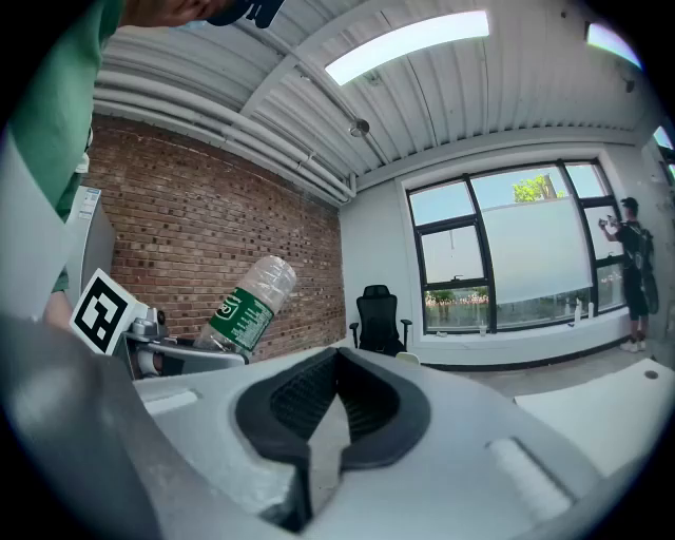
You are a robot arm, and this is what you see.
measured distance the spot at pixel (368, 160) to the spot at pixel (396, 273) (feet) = 5.6
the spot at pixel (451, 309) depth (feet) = 6.1
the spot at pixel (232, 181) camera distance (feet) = 4.1
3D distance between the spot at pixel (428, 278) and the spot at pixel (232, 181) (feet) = 8.6
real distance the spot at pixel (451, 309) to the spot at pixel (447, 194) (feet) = 5.4
